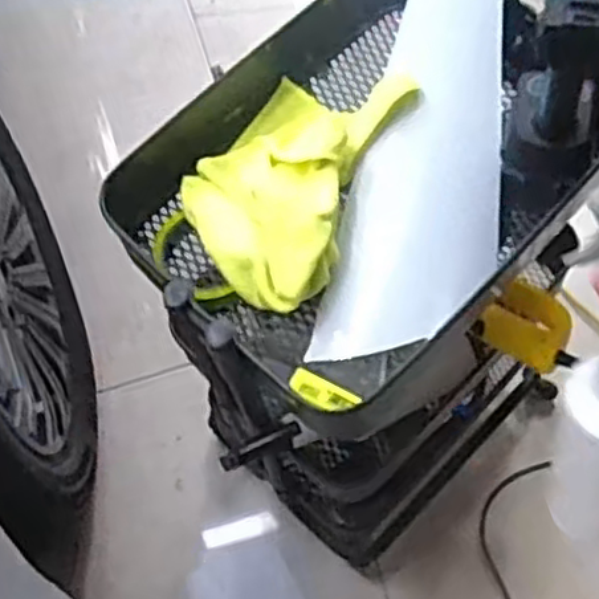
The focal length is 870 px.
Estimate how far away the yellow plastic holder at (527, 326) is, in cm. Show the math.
Opposite edges: (488, 305), (565, 349)
True size: about 8.8 cm
Size in pixels = sqrt((565 - 488)^2 + (349 - 305)^2) = 89 px
Distance from the camera = focal length * true size / size in pixels = 870 * 8.8 / 89 = 86.0 cm
